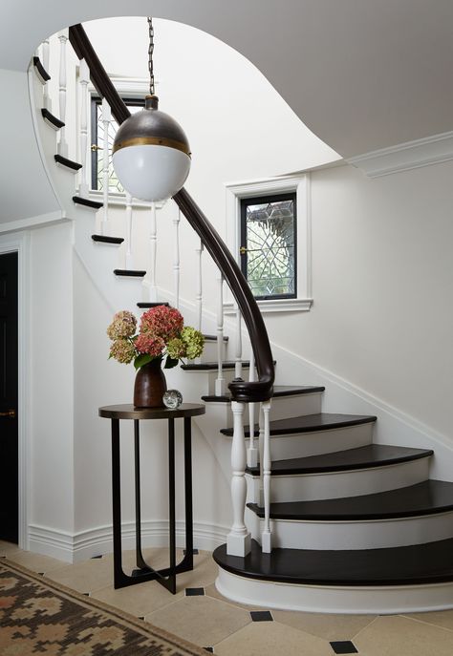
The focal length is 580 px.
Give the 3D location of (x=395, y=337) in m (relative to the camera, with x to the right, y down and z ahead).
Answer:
(1.09, 0.06, 3.75)

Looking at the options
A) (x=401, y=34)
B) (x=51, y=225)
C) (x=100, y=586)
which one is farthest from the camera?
(x=51, y=225)

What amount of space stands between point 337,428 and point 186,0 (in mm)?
2365

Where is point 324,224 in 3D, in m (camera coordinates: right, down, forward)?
(0.69, -0.73, 4.12)

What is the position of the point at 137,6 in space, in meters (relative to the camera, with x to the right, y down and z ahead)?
(-0.34, -1.22, 2.20)

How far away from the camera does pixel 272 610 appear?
258cm

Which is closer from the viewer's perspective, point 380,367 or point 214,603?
point 214,603

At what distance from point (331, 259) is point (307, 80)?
1.50m

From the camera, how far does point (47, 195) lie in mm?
3213

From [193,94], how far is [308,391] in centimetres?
254

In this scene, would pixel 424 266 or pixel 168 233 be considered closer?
pixel 424 266

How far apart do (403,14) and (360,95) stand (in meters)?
0.61

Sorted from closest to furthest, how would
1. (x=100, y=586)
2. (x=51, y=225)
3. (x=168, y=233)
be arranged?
(x=100, y=586) < (x=51, y=225) < (x=168, y=233)

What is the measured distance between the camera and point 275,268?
443 cm

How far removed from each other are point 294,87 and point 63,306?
5.70 feet

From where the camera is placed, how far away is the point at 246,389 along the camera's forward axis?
8.79ft

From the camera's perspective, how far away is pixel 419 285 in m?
3.64

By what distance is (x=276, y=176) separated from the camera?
14.0 ft

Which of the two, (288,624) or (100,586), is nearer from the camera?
(288,624)

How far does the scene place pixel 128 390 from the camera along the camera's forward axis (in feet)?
11.7

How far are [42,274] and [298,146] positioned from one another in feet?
6.57

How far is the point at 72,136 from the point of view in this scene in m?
4.55

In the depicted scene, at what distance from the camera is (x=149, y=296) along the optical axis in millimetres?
3650
